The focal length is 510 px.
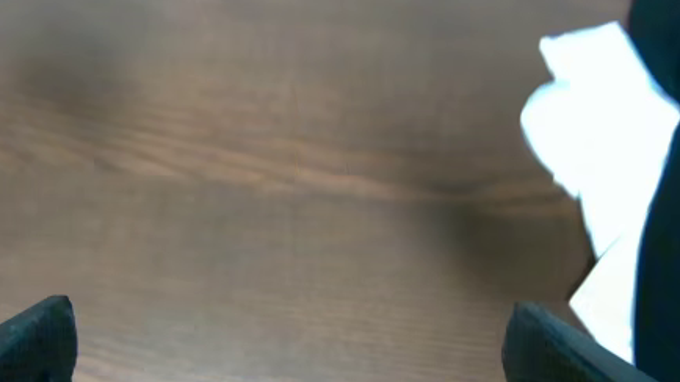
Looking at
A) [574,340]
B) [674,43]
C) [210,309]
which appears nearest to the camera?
[574,340]

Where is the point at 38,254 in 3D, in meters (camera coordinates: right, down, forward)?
(-0.266, 0.057, 0.428)

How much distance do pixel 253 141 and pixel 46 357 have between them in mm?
399

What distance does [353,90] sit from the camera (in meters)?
0.496

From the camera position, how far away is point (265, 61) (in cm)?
51.0

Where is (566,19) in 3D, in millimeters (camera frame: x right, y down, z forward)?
(229, -176, 529)

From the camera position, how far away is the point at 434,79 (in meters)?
0.501

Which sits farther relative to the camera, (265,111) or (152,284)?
(265,111)

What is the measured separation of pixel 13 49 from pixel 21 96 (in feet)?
0.228

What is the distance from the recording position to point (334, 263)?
1.403 ft

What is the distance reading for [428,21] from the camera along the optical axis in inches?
20.87

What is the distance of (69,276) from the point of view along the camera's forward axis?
0.421 m

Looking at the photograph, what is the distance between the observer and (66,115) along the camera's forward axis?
1.591ft

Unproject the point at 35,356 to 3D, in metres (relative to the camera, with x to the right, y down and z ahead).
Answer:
(-0.049, 0.026, 0.078)

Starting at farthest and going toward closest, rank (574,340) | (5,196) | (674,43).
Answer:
1. (674,43)
2. (5,196)
3. (574,340)

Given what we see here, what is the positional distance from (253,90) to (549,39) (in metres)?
0.299

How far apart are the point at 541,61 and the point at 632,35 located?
0.092 meters

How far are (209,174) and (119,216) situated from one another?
0.289ft

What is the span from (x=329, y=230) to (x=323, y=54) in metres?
0.189

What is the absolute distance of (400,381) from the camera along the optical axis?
1.289 ft

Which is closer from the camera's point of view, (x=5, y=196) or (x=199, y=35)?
(x=5, y=196)

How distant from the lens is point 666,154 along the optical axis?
1.421ft
